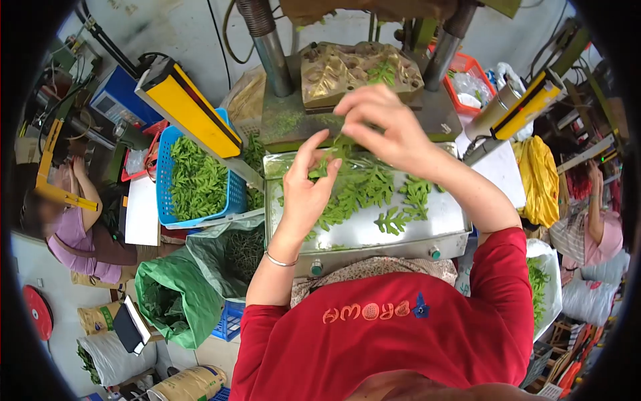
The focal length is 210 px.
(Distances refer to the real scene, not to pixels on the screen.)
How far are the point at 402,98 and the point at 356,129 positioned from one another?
0.884 feet

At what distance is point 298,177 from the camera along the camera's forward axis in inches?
9.77

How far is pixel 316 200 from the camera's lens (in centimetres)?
26.0

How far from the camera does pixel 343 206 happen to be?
1.518ft

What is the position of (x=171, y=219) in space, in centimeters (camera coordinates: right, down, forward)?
(-50.9, 6.1, 54.5)

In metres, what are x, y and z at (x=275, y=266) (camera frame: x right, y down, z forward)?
(-0.075, 0.101, 0.298)

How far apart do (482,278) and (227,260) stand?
0.89 m

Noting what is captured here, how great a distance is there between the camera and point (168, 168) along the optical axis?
0.57m

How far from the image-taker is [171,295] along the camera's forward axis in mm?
573

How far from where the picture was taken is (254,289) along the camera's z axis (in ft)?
1.04

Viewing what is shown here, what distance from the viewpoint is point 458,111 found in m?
0.48

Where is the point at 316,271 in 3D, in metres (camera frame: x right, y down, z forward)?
(-0.018, 0.164, 0.456)

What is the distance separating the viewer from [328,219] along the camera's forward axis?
1.496ft

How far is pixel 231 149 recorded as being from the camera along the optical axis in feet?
0.90
